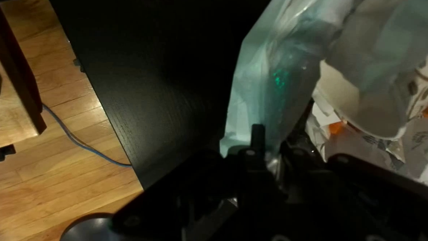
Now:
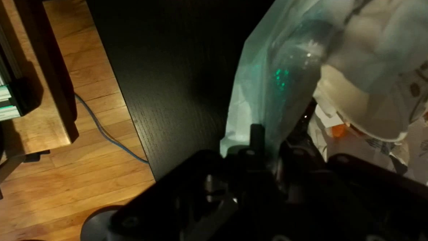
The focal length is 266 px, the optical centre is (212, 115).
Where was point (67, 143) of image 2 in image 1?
[34, 134]
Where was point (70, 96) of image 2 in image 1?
[32, 88]
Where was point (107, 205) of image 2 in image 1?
[85, 214]
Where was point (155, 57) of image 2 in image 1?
[120, 40]
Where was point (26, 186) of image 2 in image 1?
out of view
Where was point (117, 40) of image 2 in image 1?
[78, 25]
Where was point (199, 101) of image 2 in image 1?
[170, 82]
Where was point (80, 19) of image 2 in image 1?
[36, 20]
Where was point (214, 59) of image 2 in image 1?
[181, 39]
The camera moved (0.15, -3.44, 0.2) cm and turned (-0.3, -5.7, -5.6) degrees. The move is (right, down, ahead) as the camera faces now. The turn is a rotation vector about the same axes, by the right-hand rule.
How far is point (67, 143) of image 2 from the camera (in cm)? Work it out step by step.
In image 1: (34, 134)
Lens distortion: small
Without the rotation = (34, 134) rotated by (0.3, 5.7, 5.6) degrees = (69, 116)
Shift in y = 116 - 143 = -27 px
Pixels from centre = 116 - 115 = 1 px
Depth = (focal length * move down - pixels from centre * move ahead) / shift = (266 * (-3.44) - 1 * 0.2) / (-27) = (-915.04 - 0.2) / (-27) = -915.24 / (-27) = 33.9 cm
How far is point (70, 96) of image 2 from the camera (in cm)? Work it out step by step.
In image 1: (32, 88)
Lens distortion: small
Without the rotation = (32, 88) rotated by (0.3, 5.7, 5.6) degrees = (71, 73)
Shift in y = 73 - 96 = -23 px
Pixels from centre = 73 - 115 = -42 px
Depth = (focal length * move down - pixels from centre * move ahead) / shift = (266 * (-3.44) - (-42) * 0.2) / (-23) = (-915.04 - (-8.4)) / (-23) = -906.64 / (-23) = 39.4 cm
